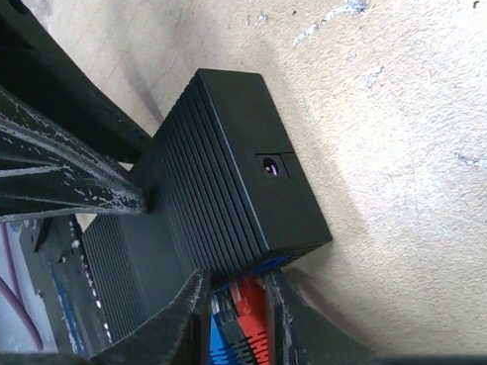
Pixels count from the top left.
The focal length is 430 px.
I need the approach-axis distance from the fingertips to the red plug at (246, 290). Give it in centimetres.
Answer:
0.7cm
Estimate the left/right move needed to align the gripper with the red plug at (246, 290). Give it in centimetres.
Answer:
right: 0.3cm
